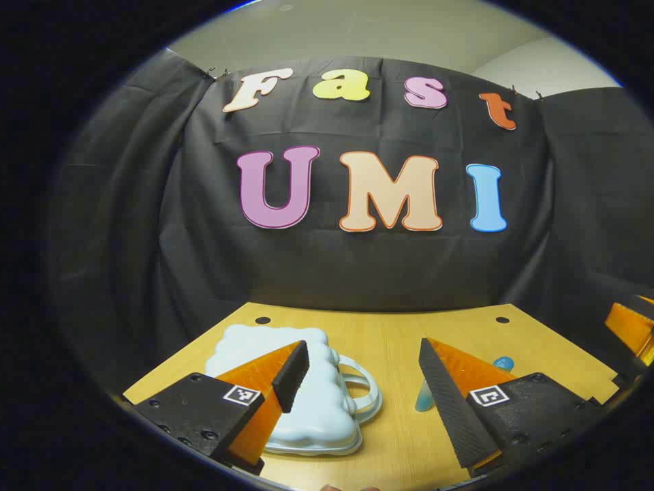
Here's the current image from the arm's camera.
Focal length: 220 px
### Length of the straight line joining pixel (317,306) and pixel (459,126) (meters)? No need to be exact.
0.80 metres.

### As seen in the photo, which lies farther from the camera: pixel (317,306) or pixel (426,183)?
Pixel (317,306).

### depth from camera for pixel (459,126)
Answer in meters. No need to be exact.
0.50 metres.

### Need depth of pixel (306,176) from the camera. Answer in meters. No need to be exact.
0.59 metres.

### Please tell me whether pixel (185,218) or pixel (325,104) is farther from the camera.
Pixel (185,218).

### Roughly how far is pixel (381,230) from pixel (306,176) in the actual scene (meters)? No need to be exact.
0.28 metres.

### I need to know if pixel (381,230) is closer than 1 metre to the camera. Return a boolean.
True

